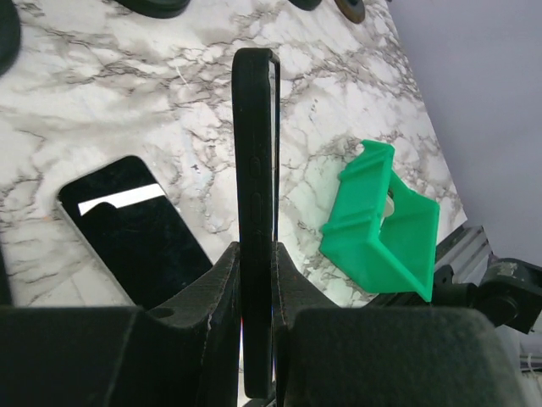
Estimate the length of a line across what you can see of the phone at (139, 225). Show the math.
Actual span ≈ 6.7 cm
Edges: (97, 256), (171, 203)
Span in pixels = √((171 − 97)² + (256 − 203)²) = 91 px
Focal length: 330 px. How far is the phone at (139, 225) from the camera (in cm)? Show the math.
Distance from the camera = focal length × actual span / span in pixels = 330 × 6.7 / 91 = 24.3 cm
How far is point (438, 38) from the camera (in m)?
0.68
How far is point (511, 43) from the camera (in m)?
0.61
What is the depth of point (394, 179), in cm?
46.2
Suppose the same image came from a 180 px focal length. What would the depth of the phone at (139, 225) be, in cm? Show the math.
Distance from the camera = focal length × actual span / span in pixels = 180 × 6.7 / 91 = 13.3 cm
